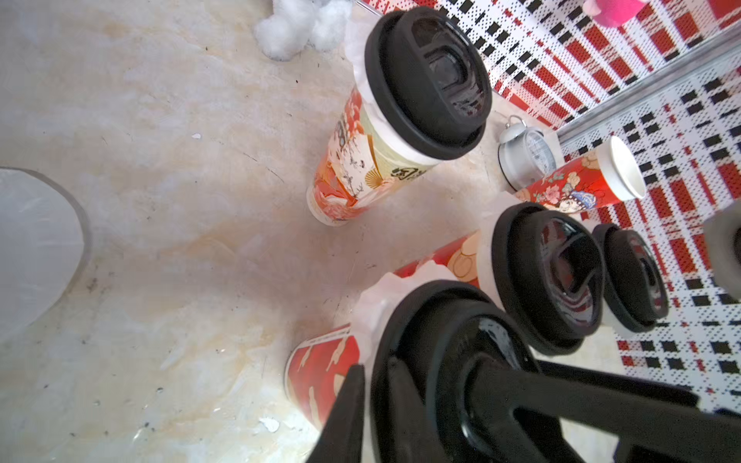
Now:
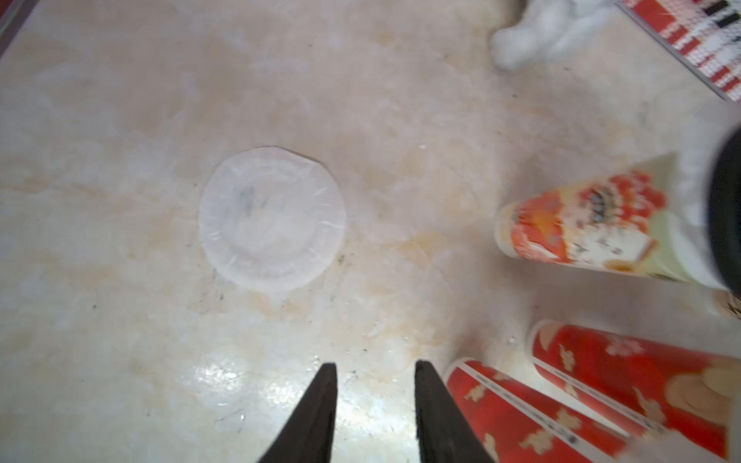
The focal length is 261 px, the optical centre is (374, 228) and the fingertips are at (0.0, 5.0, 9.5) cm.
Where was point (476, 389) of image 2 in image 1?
[305, 354]
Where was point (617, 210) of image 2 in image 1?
[347, 125]
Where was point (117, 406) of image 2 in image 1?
out of view
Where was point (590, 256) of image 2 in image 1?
[356, 182]
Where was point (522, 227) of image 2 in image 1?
[317, 186]
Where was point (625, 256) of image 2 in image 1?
[368, 165]
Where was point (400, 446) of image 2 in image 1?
out of view
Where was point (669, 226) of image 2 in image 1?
[368, 116]
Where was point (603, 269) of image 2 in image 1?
[376, 193]
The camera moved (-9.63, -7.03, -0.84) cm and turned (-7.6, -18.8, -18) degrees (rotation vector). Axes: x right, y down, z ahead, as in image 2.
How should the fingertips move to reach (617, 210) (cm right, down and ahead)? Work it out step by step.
In image 1: (347, 125)
Lens distortion: small
With the camera's turn undone = (347, 125) rotated by (7.6, 18.8, 18) degrees = (477, 88)
Parallax in x = 477 - 617 = -140 px
Pixels from centre = 477 - 374 = 103 px
Depth = (focal length × move right - pixels from centre × move ahead) / parallax = (261 × (-9.63) - 103 × (-0.84)) / (-140) = (-2513.43 - (-86.52)) / (-140) = -2426.91 / (-140) = 17.3 cm
Right of the camera = (x - centre x) × depth / focal length = (617 - 374) × 17.3 / 261 = 16.1 cm
Down from the camera = (y - centre y) × depth / focal length = (210 - 228) × 17.3 / 261 = -1.2 cm
From the fingertips = (right, down, depth) - fingertips = (16.1, -1.2, 17.3) - (0.0, 5.0, 9.5) = (16.1, -6.2, 7.8) cm
Is that point where the fingertips would close? no
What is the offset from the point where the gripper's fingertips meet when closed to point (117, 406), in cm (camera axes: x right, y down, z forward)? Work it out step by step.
In image 1: out of view, so can't triangulate
Depth by eye ≈ 19.4 cm
Right of the camera ≈ -19.2 cm
Down from the camera ≈ 12.4 cm
From the fingertips = (right, down, depth) - fingertips = (-19.2, 12.4, 19.4) - (0.0, 5.0, 9.5) = (-19.2, 7.4, 9.9) cm
Is that point where the fingertips would close? no
